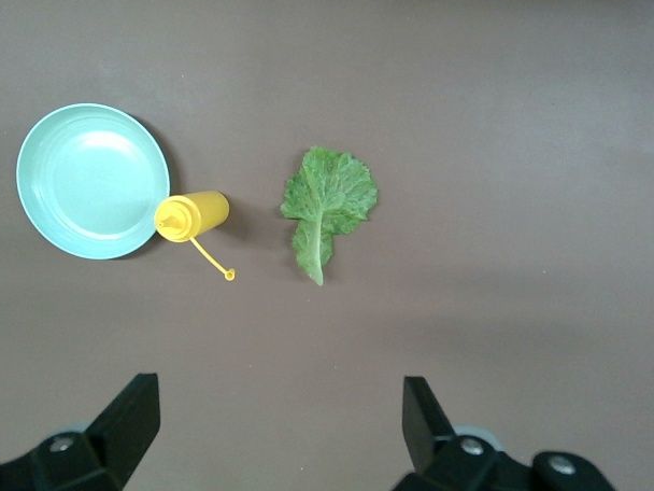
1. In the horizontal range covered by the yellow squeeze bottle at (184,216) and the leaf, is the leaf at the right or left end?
Right
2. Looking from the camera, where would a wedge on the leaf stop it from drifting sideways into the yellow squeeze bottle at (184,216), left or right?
Left
